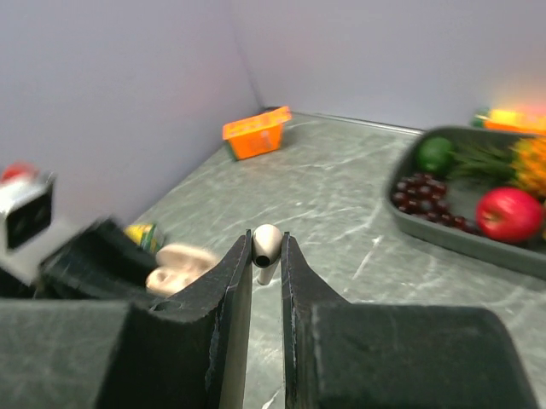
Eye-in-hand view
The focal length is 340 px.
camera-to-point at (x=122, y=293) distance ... 249 millimetres
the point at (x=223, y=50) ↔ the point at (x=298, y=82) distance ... 209 millimetres
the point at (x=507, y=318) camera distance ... 424 millimetres
